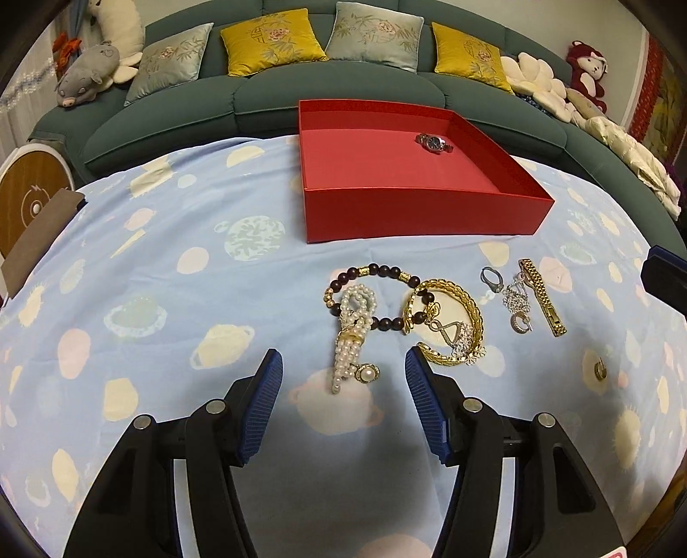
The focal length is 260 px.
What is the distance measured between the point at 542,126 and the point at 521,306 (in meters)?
1.139

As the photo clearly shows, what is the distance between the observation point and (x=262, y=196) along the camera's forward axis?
235 millimetres

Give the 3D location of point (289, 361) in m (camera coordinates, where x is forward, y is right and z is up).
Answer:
(0.149, -0.033, -0.042)

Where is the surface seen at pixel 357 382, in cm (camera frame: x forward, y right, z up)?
(14.4, 0.7, -5.3)

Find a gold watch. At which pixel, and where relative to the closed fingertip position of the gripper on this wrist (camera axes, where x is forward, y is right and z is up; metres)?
[542,296], offset (0.053, 0.170, 0.028)

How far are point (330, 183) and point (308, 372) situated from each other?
184 mm

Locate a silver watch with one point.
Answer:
[434, 143]

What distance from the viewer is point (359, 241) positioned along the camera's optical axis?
20.5 centimetres

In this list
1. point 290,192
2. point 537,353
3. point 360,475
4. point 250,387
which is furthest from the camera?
point 290,192

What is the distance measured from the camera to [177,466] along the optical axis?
0.102 metres

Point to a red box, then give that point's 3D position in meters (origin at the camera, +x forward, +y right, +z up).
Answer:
(412, 212), at (0.189, 0.050, 0.057)

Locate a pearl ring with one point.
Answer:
(366,373)

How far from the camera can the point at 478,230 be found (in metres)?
0.215

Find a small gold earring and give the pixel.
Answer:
[600, 369]

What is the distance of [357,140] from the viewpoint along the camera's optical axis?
0.317 metres

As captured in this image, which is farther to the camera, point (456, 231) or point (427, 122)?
point (427, 122)

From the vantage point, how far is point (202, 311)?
6.46 inches

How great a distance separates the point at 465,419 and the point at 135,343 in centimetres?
20.1

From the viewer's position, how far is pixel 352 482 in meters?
0.111

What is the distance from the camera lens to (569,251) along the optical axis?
226mm

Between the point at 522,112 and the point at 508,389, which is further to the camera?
the point at 522,112

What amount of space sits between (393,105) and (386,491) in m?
0.427

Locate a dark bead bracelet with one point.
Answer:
[384, 271]
